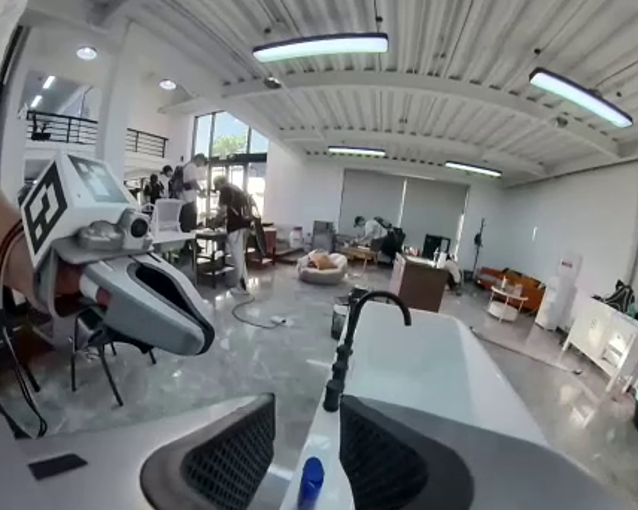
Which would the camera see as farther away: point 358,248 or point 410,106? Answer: point 358,248
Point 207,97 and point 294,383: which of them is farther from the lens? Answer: point 207,97
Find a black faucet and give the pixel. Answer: 355,319
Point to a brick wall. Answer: Not in the image
